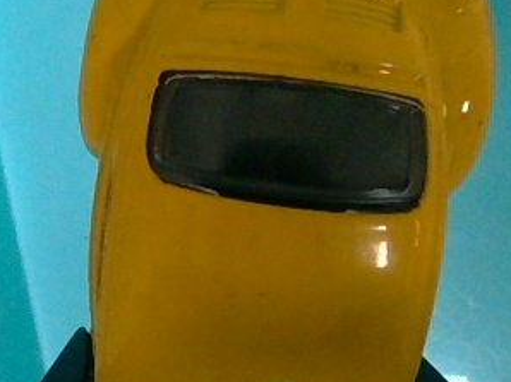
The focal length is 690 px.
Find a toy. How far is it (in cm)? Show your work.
Position in the image: (287, 86)
Edges: (95, 200), (446, 200)
Size in pixels = 446 - 95 = 351 px
Physical size ≈ 3.4 cm
Depth = focal length × physical size / size in pixels = 690 × 3.4 / 351 = 6.7 cm
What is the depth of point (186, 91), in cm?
6.4
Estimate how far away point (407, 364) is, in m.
0.068
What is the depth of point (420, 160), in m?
0.063
